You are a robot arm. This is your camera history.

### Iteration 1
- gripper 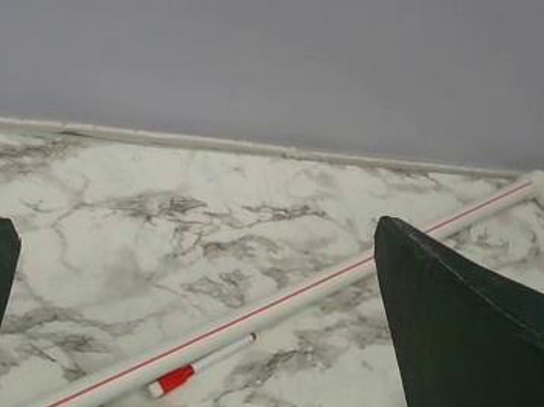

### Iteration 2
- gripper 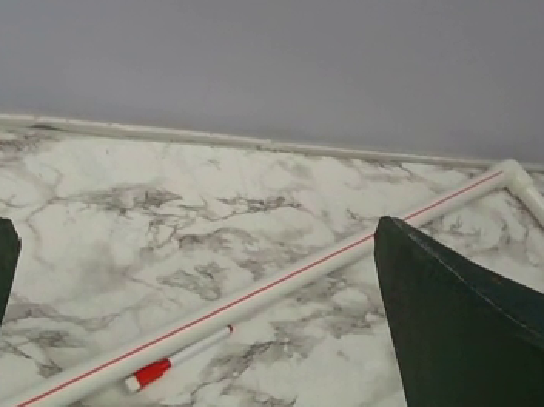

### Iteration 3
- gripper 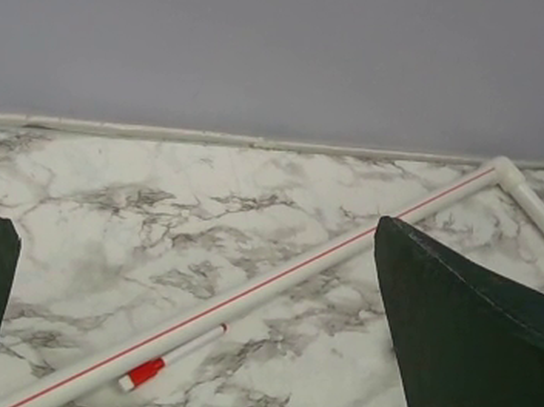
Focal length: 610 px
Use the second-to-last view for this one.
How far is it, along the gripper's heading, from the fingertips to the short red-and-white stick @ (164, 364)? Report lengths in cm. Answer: In the gripper's forward direction, the gap from the tips to the short red-and-white stick @ (164, 364) measures 10.9 centimetres.
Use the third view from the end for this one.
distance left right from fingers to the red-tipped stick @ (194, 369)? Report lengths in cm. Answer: The TCP must translate sideways to align with the red-tipped stick @ (194, 369), by 1.7 centimetres left.
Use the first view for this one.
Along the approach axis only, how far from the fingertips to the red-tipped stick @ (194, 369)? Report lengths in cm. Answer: For the fingertips to be even with the red-tipped stick @ (194, 369), the arm must advance 11.0 centimetres.
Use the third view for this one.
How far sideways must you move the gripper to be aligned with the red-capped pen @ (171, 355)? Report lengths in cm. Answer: Centering the tool tip on the red-capped pen @ (171, 355) calls for a sideways translation of 3.7 centimetres left.
